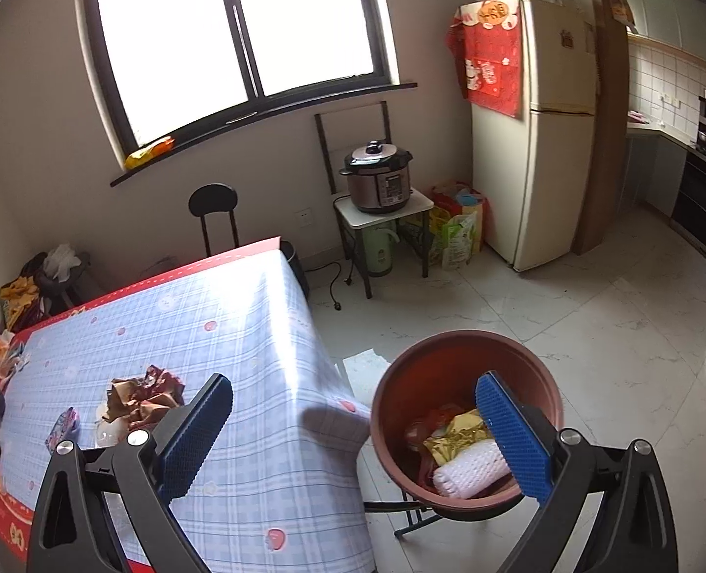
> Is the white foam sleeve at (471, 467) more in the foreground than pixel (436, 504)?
No.
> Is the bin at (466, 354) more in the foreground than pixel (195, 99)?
Yes.
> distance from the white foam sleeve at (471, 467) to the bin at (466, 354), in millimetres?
About 171 millimetres.
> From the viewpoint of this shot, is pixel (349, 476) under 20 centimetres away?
No.
